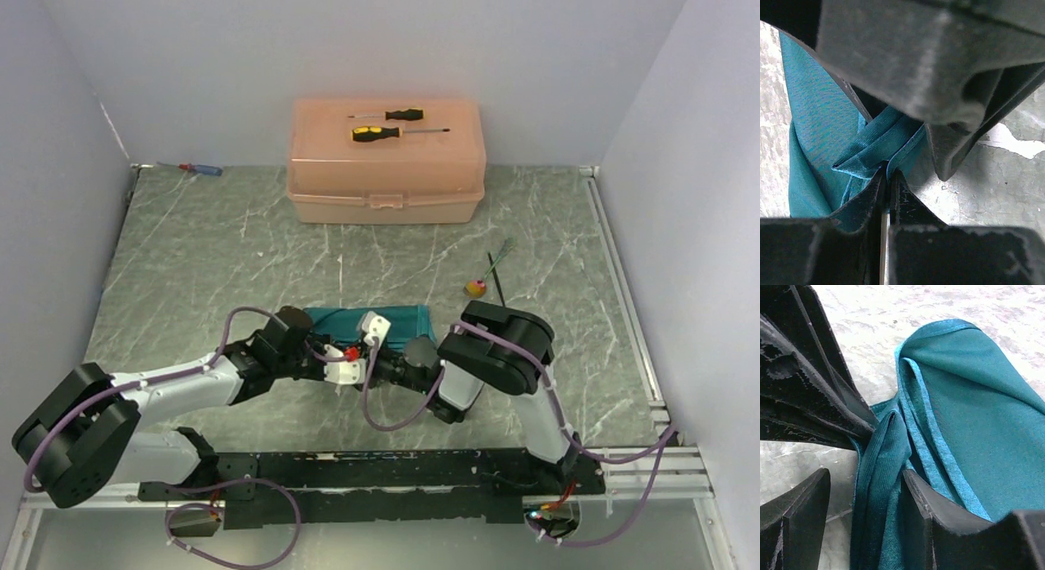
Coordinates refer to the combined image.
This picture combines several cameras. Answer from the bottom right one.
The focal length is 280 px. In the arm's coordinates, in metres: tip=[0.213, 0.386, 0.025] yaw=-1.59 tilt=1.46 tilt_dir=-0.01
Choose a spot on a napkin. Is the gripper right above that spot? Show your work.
Napkin: at (999, 434)
Spot straight below the gripper: (865, 475)
Error right in the image ≈ 0.076 m
Error up in the image ≈ 0.025 m
Image right, in the arm's axes = (cos(yaw), sin(yaw)) = (cos(-1.59), sin(-1.59)) = (-0.019, -1.000)
Image up, in the arm's axes = (-sin(yaw), cos(yaw)) = (1.000, -0.019)
Move = error right × image right + error up × image up = 0.076 × (-0.019, -1.000) + 0.025 × (1.000, -0.019) = (0.024, -0.076) m
Target = tip + move = (0.213, 0.386) + (0.024, -0.076) = (0.237, 0.310) m
Distance to move = √(0.024² + (-0.076)²) = 0.080 m
Lined up (within 0.02 m)? 0.080 ≥ 0.02, so no
